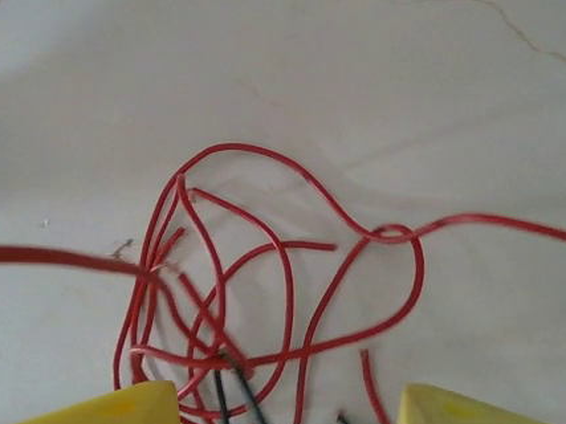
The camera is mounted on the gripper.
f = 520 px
**Question:** Is pixel (359, 23) at less than 0.2m from the camera? (yes/no)
**Answer:** No.

**Question:** From where this photo was taken, how far away is pixel (196, 316), in m?
**Answer:** Around 0.242m.

**Question:** Find the depth of pixel (163, 404). [m]
**Answer:** Pixel (163, 404) sits about 0.084m away.

**Question:** distance from camera to pixel (365, 105), in m?
**Answer:** The depth is 0.244m.

**Question:** How far away does pixel (70, 294) sit from the point where this was shot, in m?
**Answer:** About 0.266m.

**Question:** I'd like the distance from the camera to pixel (546, 420). [m]
**Answer:** About 0.190m from the camera.

